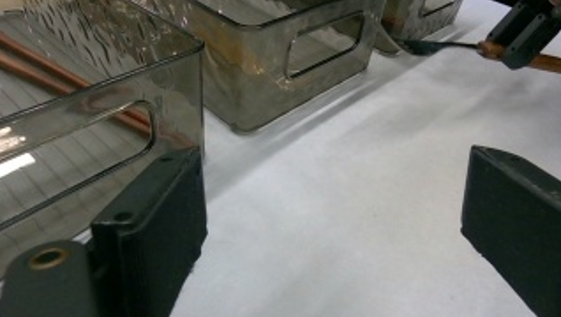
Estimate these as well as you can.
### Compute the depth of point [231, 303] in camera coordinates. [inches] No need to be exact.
Point [231, 303] has a depth from the camera of 7 inches.

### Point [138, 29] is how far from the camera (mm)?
Looking through the camera, point [138, 29] is about 220 millimeters away.

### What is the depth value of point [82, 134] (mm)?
Point [82, 134] appears at a camera distance of 238 millimeters.

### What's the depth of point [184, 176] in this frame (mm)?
The camera sees point [184, 176] at a depth of 85 millimeters.

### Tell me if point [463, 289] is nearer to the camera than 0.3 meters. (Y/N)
Y

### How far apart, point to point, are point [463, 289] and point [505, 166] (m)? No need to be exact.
Point [463, 289] and point [505, 166] are 0.13 meters apart.

